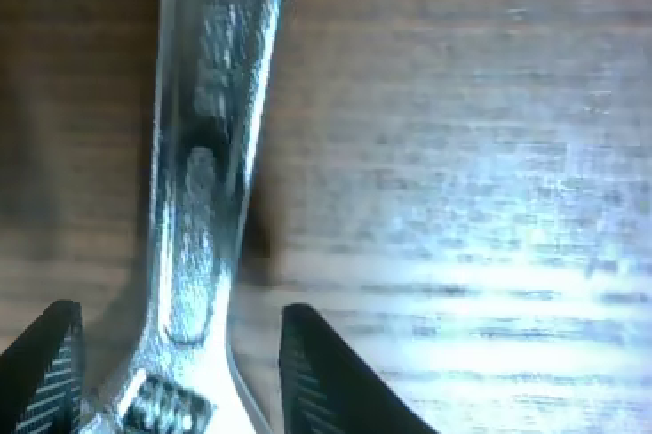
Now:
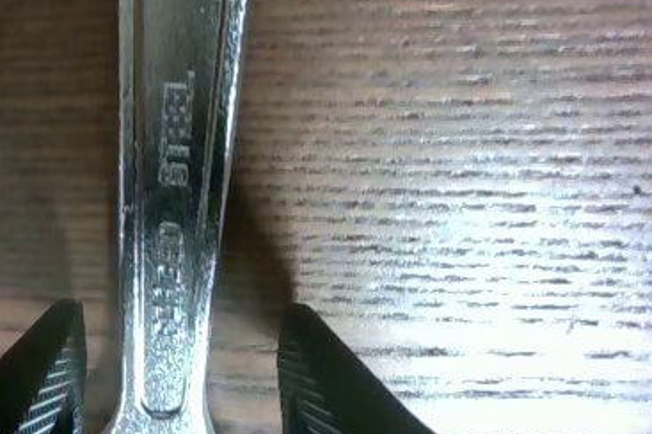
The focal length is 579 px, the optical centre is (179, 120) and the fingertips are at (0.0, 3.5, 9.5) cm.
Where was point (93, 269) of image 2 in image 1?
[122, 198]
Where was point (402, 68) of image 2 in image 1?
out of view
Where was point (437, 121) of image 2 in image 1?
[473, 55]
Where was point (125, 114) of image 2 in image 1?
[162, 41]
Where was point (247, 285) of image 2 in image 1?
[274, 217]
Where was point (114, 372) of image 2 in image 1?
[137, 301]
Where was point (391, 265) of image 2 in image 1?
[417, 200]
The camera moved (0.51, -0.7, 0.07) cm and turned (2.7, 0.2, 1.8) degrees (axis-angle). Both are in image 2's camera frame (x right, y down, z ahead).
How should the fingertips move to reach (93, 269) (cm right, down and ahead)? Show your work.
Match in image 1: (122, 198)
Lens distortion: small
Corrected for the turn = (122, 198) rotated by (-2.7, -0.2, -1.8) degrees = (122, 228)
Disparity in y = 228 - 269 = -41 px
Pixels from centre = 228 - 120 = 108 px
Depth = (focal length * move down - pixels from centre * move ahead) / disparity = (579 * (-0.7) - 108 * 0.07) / (-41) = (-405.3 - 7.56) / (-41) = -412.86 / (-41) = 10.1 cm
Right of the camera = (x - centre x) * depth / focal length = (93 - 179) * 10.1 / 579 = -1.5 cm
Down from the camera = (y - centre y) * depth / focal length = (269 - 120) * 10.1 / 579 = 2.6 cm
Offset = (right, down, depth) - fingertips = (-1.5, 2.6, 10.1) - (0.0, 3.5, 9.5) = (-1.5, -0.9, 0.6) cm
Between the fingers? maybe
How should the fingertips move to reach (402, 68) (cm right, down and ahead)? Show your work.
Match in image 1: out of view, so can't triangulate
Depth ~ 8.3 cm
Right of the camera = (x - centre x) * depth / focal length = (402 - 179) * 8.3 / 579 = 3.2 cm
Down from the camera = (y - centre y) * depth / focal length = (68 - 120) * 8.3 / 579 = -0.7 cm
Offset = (right, down, depth) - fingertips = (3.2, -0.7, 8.3) - (0.0, 3.5, 9.5) = (3.2, -4.2, -1.2) cm
Between the fingers? no
